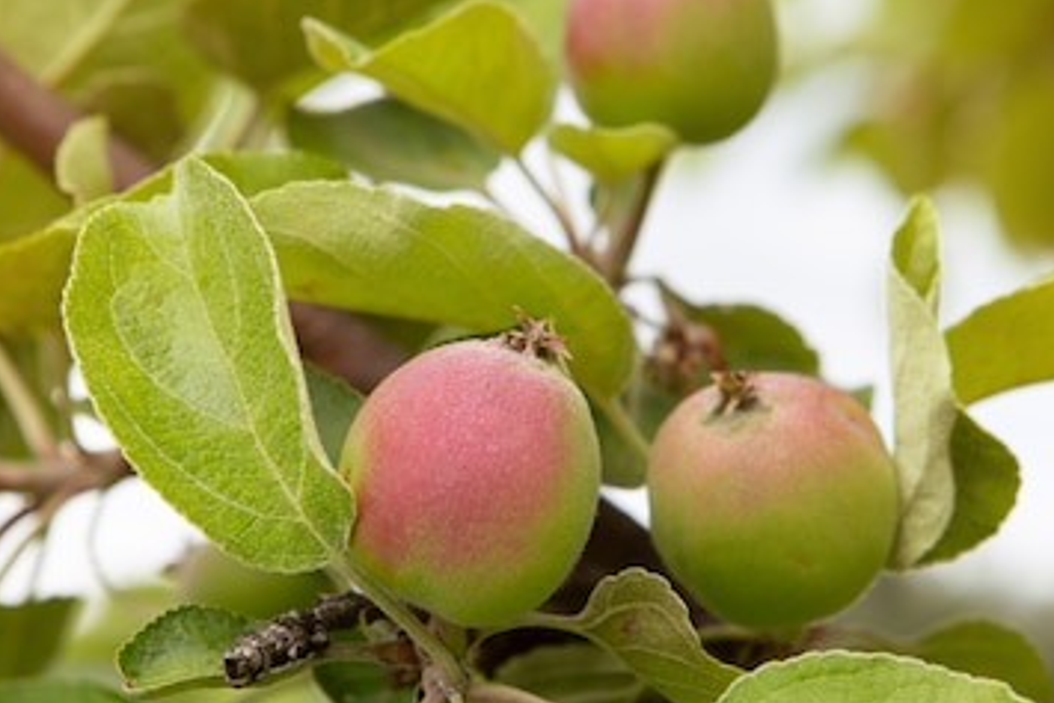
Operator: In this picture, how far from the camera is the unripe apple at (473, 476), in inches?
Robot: Approximately 14.5 inches
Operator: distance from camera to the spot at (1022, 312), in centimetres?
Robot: Approximately 41.9 centimetres
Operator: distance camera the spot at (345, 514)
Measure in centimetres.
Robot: Approximately 37.4 centimetres
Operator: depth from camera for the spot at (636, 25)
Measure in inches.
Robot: Approximately 18.2 inches
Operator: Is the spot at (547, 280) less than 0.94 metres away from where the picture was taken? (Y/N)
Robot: Y
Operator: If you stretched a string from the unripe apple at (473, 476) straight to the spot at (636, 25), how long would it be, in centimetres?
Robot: Approximately 11.6 centimetres
